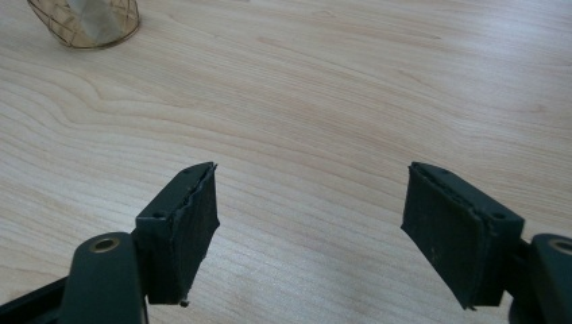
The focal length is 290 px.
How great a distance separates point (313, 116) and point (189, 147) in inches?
3.20

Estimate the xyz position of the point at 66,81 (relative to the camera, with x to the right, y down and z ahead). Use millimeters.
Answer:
(-161, -59, 214)

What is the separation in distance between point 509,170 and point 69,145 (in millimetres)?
265

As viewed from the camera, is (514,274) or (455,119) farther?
(455,119)

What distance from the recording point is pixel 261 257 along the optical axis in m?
0.141

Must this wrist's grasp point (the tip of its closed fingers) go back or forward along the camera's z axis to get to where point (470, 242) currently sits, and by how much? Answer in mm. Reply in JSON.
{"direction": "back", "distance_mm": 43}

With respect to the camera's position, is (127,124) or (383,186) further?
(127,124)

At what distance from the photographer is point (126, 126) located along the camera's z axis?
18.9 cm

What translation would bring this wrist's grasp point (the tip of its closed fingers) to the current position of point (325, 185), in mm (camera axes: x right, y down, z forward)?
(14, 7, 51)

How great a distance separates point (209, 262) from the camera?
0.458 ft

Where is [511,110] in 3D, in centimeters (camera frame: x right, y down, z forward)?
(15.4, -3.5, 19.7)

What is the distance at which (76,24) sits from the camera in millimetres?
219

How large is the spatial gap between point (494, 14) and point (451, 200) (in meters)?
0.283

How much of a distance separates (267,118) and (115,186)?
99mm

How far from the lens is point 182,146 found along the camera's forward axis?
180 millimetres

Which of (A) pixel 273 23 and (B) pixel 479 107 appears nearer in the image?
(B) pixel 479 107

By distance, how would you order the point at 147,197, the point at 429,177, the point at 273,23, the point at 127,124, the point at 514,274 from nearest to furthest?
the point at 514,274, the point at 429,177, the point at 147,197, the point at 127,124, the point at 273,23

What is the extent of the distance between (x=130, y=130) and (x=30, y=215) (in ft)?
0.225

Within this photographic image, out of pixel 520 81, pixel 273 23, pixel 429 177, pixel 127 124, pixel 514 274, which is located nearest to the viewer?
pixel 514 274

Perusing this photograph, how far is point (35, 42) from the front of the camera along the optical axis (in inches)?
9.53

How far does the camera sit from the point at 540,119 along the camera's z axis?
0.631 ft

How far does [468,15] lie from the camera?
0.266 m

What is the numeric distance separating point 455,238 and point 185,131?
0.524ft

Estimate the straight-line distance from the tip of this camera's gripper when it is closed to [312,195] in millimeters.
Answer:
50

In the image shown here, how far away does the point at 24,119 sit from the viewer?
0.193m

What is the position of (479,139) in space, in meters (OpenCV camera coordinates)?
(0.122, -0.014, 0.183)

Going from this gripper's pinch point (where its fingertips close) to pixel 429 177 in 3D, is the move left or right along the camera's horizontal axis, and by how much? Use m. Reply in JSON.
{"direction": "right", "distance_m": 0.034}
